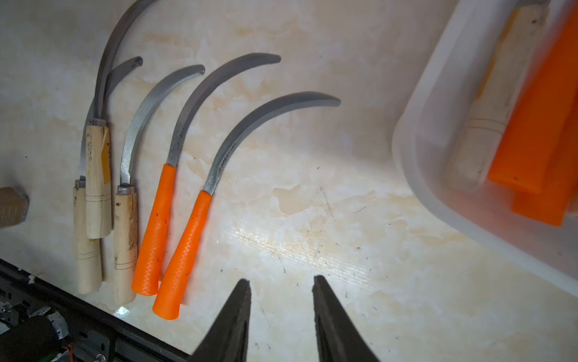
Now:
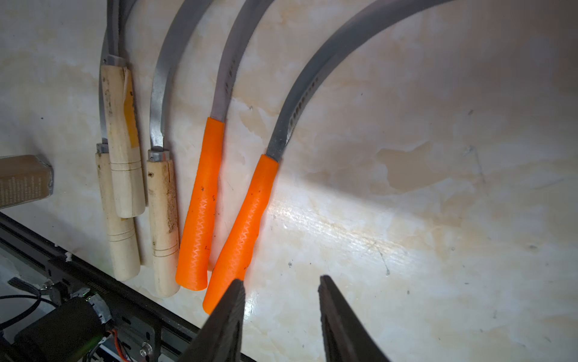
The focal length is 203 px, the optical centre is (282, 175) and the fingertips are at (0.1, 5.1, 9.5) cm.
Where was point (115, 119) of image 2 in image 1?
[93, 163]
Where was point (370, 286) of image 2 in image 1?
[274, 282]
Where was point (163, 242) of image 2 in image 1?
[123, 257]
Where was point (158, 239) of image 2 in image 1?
[120, 255]
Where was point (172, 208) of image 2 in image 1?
[134, 230]
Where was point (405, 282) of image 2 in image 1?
[295, 277]
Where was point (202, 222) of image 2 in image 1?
[156, 239]
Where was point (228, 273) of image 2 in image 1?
[174, 279]
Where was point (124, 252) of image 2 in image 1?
[89, 268]
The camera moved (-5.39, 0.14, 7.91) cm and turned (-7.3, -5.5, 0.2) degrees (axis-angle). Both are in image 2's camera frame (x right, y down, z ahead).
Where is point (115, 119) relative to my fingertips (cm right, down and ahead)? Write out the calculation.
Match in image 1: (93, 163)
Lens distortion: small, but non-square pixels can throw off triangulation
Estimated depth ≈ 17.7 cm
Right of the camera ≈ -14.6 cm
Down from the camera ≈ -4.5 cm
Offset = (right, down, depth) - fingertips = (-14.6, -4.5, 17.7) - (0.1, 5.1, 9.5) = (-14.7, -9.6, 8.2) cm
Between the fingers? no
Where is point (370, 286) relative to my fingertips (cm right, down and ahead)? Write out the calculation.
Match in image 1: (274, 282)
Lens distortion: small
With the camera's turn undone = (274, 282) rotated by (7.3, 5.5, -0.2) degrees = (294, 251)
Disparity in x = 294 - 370 = -76 px
Pixels from centre = 294 - 282 = 12 px
Depth = (focal length × move right - pixels from centre × move ahead) / disparity = (203 × (-5.39) - 12 × 7.91) / (-76) = (-1094.17 - 94.92) / (-76) = -1189.09 / (-76) = 15.6 cm
Right of the camera ≈ 6.7 cm
Down from the camera ≈ 8.0 cm
Offset = (right, down, depth) - fingertips = (6.7, 8.0, 15.6) - (0.1, 5.1, 9.5) = (6.6, 2.9, 6.1) cm
Between the fingers? no
